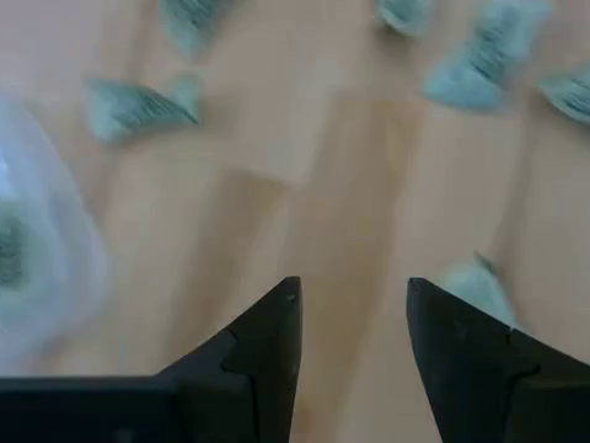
Input: I want to know how far the point at 333,383 is from the camera. Give it in centimeters. Format: JSON
Output: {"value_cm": 16.9}
Input: How far away does the point at 134,251 sit from the point where this was shot, in centimeters? Format: JSON
Output: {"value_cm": 19.2}
Input: i need the depth for the point at 380,69
Give it in centimeters. Format: JSON
Output: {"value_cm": 18.2}
Input: Can you tell if the point at 170,62 is closer to the camera than the point at 316,314? Format: JSON
Output: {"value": false}
Input: Work out how far the point at 293,129 is from the camera's viewpoint. Give it in centimeters. Format: JSON
Output: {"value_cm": 18.5}
